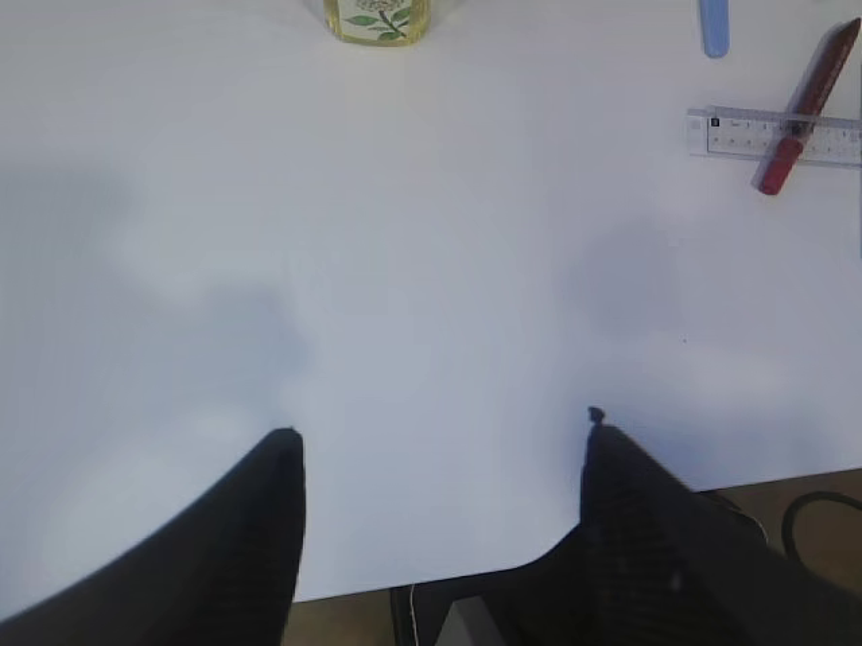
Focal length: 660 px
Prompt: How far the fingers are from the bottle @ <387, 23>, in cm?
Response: 31.2 centimetres

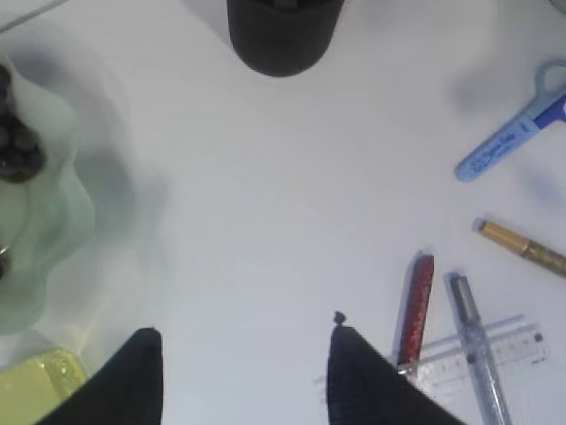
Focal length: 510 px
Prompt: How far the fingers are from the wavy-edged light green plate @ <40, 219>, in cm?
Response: 31.0 centimetres

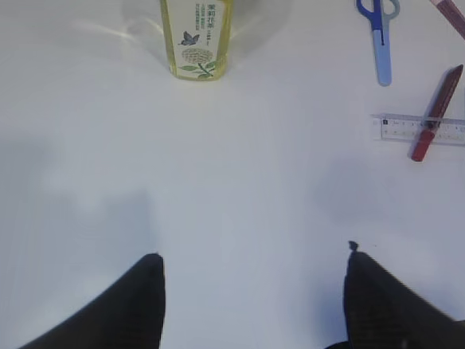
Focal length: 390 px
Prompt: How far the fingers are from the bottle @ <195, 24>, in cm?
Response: 26.3 centimetres

